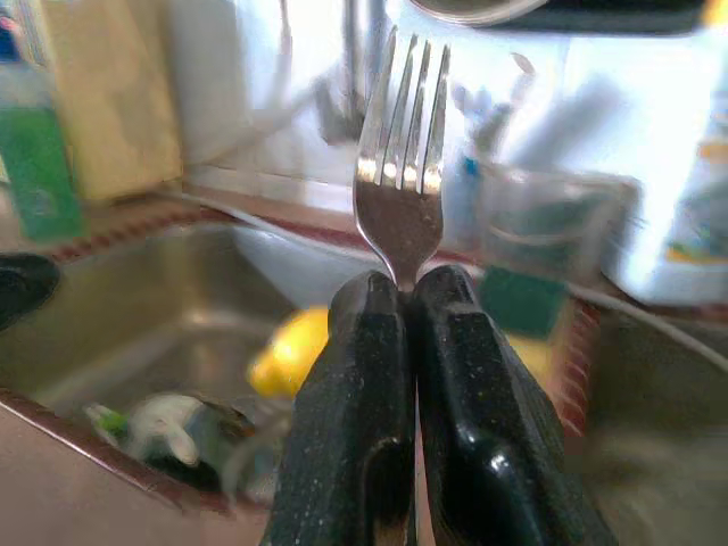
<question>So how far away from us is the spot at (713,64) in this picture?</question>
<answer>290 millimetres</answer>
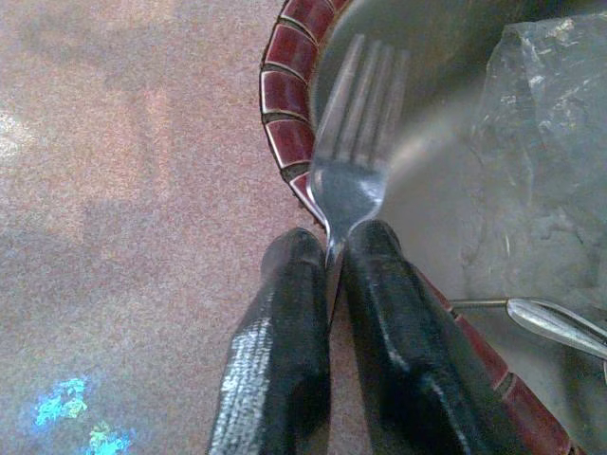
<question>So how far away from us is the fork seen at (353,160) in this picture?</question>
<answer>117 millimetres</answer>
